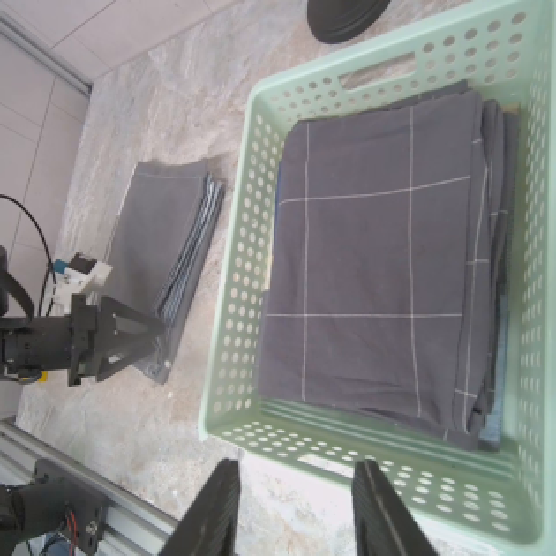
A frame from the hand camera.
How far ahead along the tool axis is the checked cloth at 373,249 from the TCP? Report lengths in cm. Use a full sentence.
The approach depth from the fingertips to the checked cloth at 373,249 is about 18.8 centimeters.
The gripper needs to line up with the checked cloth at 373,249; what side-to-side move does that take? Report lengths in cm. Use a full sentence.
In the left-right direction, the checked cloth at 373,249 is displaced from the claw by 6.2 centimeters to the right.
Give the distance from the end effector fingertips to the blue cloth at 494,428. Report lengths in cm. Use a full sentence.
Right now, the blue cloth at 494,428 is 21.4 centimeters from the gripper tips.
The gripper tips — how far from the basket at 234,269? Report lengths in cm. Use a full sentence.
Measured at the fingertips, my distance to the basket at 234,269 is 22.3 centimeters.
